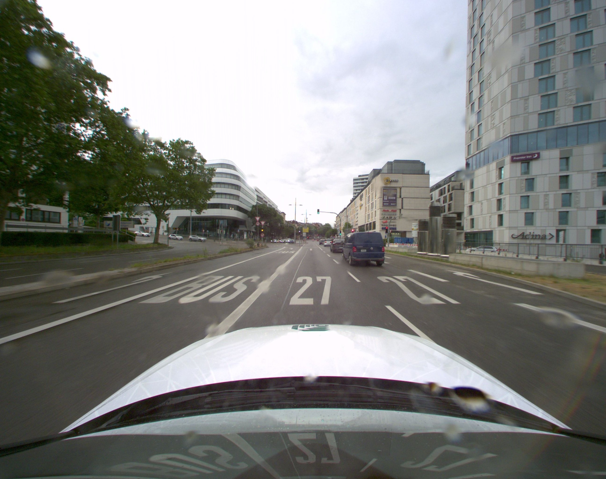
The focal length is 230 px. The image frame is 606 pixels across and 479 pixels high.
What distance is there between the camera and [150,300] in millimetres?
5742

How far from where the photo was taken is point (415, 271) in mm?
10585

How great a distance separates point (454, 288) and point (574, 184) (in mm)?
48815

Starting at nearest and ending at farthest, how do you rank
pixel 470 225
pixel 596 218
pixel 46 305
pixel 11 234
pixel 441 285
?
pixel 46 305
pixel 441 285
pixel 11 234
pixel 596 218
pixel 470 225

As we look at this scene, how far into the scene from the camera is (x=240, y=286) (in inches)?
293

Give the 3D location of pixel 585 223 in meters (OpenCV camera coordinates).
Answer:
(43.44, -2.25, 35.40)

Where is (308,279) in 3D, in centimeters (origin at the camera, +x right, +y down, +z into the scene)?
(4, 156, 867)

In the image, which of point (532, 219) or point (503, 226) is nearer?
point (532, 219)

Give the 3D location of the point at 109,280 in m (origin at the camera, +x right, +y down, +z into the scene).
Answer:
(-7.52, 1.58, 8.62)

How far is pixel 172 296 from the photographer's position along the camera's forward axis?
610 centimetres

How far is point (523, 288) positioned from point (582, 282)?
2460mm

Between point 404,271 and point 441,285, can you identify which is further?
point 404,271

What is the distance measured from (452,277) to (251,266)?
31.9ft

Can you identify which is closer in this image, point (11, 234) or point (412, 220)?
point (11, 234)

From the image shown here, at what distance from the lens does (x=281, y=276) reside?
9.41m

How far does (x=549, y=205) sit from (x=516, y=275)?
143 ft

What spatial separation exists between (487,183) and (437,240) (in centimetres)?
3984

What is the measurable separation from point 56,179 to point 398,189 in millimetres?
68505

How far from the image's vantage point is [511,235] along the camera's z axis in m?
39.7

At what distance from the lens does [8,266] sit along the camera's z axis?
14569 mm

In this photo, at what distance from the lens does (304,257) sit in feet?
64.2

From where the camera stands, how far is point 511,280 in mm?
8042

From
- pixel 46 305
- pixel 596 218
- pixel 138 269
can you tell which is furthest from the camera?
pixel 596 218
